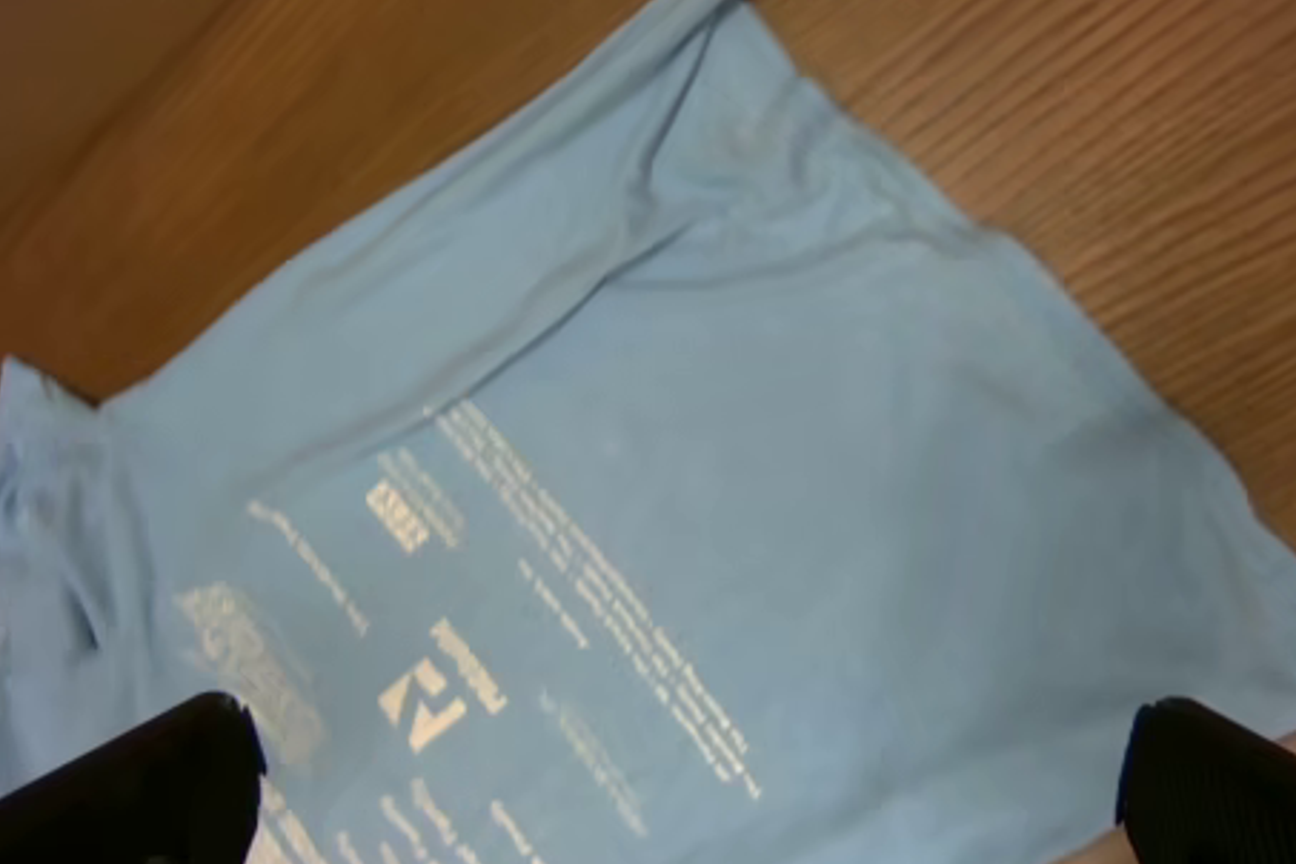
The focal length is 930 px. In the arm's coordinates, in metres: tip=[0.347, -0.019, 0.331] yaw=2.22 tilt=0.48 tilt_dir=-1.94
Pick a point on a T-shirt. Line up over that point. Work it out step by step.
T-shirt: pixel (676, 524)
Where the gripper would land: (889, 463)
Offset right in the image ~ -0.103 m
Offset up in the image ~ -0.033 m
Image right, in the arm's axes = (cos(yaw), sin(yaw)) = (cos(2.22), sin(2.22)) = (-0.605, 0.797)
Image up, in the arm's axes = (-sin(yaw), cos(yaw)) = (-0.797, -0.605)
Move = offset right * image right + offset up * image up = -0.103 * (-0.605, 0.797) + (-0.033) * (-0.797, -0.605) = (0.089, -0.062) m
New position = tip + move = (0.347, -0.019) + (0.089, -0.062) = (0.436, -0.081) m
Length of the move = sqrt(0.089**2 + (-0.062)**2) = 0.108 m
Lined up before the move (within 0.02 m)? 0.108 >= 0.02, so no
